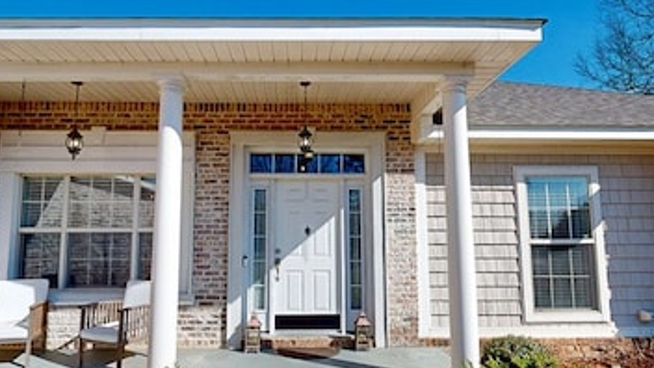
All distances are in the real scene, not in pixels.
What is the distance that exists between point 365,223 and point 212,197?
2.02 m

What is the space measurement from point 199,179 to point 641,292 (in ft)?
19.8

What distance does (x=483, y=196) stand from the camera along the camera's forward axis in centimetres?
602

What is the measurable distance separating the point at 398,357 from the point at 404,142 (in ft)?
8.90

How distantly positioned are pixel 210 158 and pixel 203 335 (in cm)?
225

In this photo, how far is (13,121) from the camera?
5708mm

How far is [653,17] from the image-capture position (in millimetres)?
14096

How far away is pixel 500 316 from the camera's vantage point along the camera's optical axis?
19.1 ft

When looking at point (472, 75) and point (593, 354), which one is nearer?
point (472, 75)

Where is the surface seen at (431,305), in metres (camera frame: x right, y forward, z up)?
(1.34, 5.71, -1.58)

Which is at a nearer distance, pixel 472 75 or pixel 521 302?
pixel 472 75

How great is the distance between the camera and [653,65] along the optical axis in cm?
1407

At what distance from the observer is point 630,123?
596 centimetres

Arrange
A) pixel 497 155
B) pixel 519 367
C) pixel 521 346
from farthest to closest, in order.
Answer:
pixel 497 155, pixel 521 346, pixel 519 367

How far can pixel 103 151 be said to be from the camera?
18.7 feet

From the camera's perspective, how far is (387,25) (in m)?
3.99

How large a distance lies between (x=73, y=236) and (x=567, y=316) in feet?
21.8

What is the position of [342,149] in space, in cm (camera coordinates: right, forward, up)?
(19, 590, 45)

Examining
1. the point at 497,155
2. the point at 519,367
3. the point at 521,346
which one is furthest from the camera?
the point at 497,155

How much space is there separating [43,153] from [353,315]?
460 centimetres

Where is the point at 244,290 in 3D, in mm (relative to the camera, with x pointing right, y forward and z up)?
(-1065, 5498, -1365)

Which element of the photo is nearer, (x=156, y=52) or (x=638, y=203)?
(x=156, y=52)

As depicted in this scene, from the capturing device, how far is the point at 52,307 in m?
5.36
